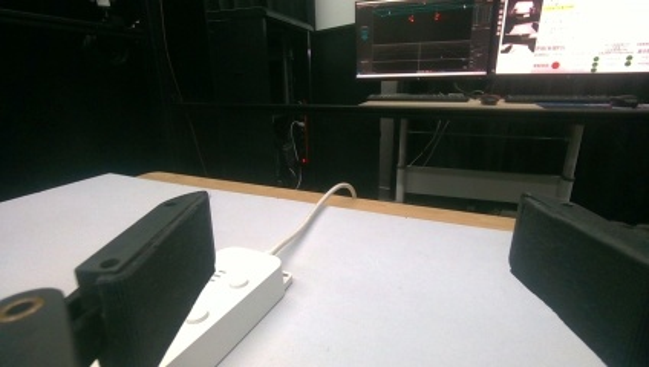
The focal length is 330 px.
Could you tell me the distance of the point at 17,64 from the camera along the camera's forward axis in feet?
2.944

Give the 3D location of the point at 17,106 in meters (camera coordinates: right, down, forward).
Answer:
(-0.836, -0.210, 0.902)

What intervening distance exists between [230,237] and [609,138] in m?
2.152

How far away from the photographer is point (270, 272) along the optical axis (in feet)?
0.896

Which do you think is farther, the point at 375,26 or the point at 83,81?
the point at 375,26

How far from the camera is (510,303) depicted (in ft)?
0.905

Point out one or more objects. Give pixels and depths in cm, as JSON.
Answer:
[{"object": "strip", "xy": [222, 300], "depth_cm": 24.1}]

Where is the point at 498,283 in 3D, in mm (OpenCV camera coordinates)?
(160, 93, 304)

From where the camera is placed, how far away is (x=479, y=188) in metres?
1.726

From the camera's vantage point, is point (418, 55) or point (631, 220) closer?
point (418, 55)

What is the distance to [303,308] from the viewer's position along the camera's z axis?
276 millimetres

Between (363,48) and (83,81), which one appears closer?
(83,81)

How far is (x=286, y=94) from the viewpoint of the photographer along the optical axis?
2.146 m

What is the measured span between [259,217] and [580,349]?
358 mm

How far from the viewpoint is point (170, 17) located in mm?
1261

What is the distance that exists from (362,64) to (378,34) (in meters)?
0.166

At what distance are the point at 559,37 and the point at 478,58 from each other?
1.040 feet

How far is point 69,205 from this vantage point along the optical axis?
1.678 feet
